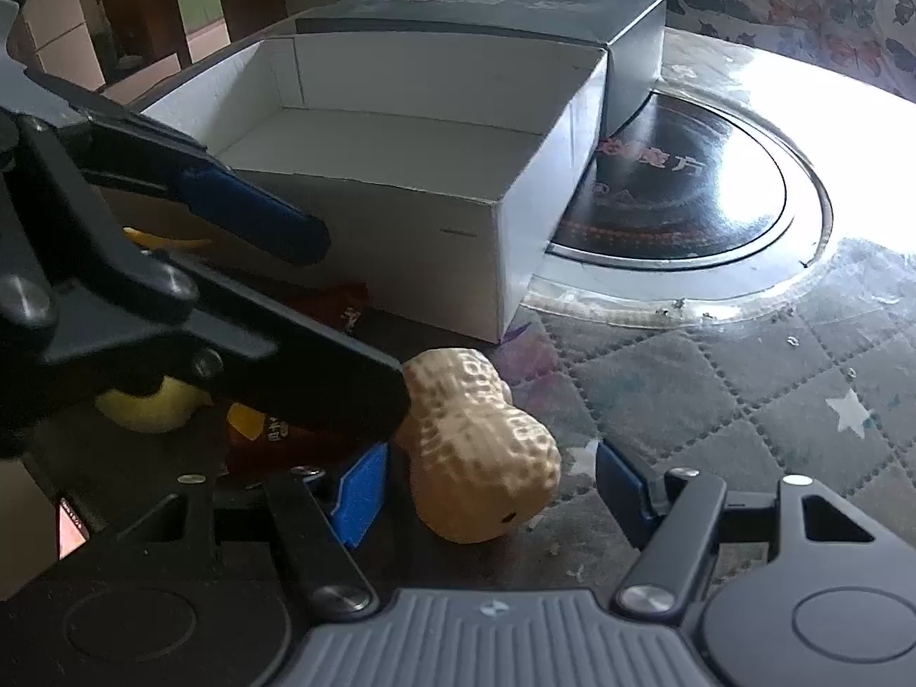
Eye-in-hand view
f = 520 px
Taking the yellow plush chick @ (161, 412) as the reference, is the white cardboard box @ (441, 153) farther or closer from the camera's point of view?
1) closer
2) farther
2) farther
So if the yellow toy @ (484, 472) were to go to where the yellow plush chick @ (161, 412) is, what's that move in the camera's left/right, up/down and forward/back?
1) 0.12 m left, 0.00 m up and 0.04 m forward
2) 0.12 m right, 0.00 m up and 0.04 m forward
1) 0.12 m left, 0.00 m up and 0.04 m forward
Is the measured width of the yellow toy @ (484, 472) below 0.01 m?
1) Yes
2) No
2) No
